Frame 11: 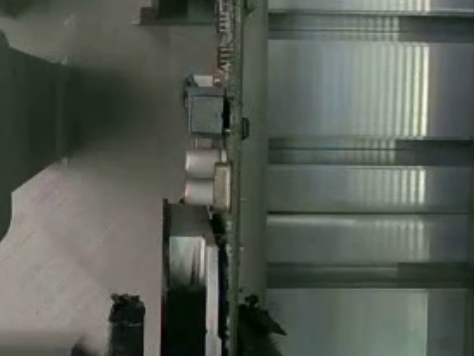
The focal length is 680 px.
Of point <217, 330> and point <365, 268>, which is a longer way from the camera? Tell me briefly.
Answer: Point <365, 268>, it's more distant.
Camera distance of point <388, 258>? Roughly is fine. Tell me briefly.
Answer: Maybe 0.23 metres.
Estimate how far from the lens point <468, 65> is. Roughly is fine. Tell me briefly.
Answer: I'd say 0.22 metres.
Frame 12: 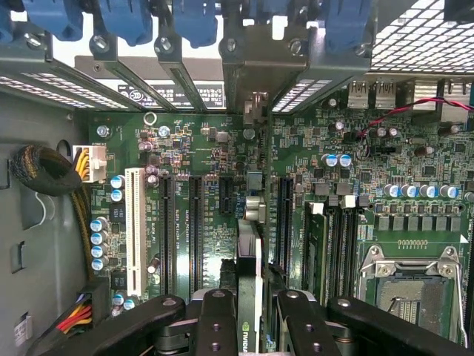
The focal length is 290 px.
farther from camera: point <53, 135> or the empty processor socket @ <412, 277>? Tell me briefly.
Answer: The empty processor socket @ <412, 277> is deeper.
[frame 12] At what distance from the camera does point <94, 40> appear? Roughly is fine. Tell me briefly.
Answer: Roughly 0.09 metres from the viewpoint.
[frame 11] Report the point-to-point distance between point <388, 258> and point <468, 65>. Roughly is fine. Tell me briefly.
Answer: The distance is about 0.07 metres.
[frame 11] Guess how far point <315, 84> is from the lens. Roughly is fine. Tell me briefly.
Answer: About 0.22 metres from the camera.
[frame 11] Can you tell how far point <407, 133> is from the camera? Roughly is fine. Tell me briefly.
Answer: Point <407, 133> sits about 0.22 metres away.
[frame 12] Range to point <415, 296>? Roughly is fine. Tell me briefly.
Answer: About 0.21 metres from the camera.
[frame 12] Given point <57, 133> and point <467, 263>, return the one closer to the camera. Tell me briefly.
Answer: Point <57, 133> is the nearer one.
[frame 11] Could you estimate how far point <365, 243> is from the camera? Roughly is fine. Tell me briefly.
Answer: Looks like 0.23 metres.
